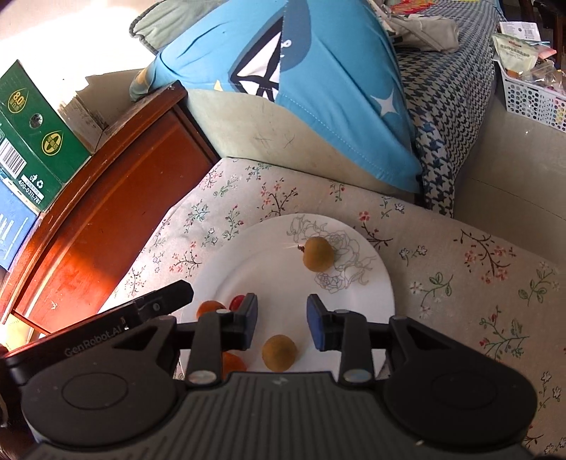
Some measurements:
nearest pick (the spot at pixel x=382, y=172, the spot at pixel x=65, y=350): the spot at pixel x=65, y=350
deeper object, the spot at pixel x=154, y=258 vs the spot at pixel x=259, y=45: the spot at pixel x=154, y=258
the spot at pixel x=248, y=280 z distance from camera: 25.7 cm
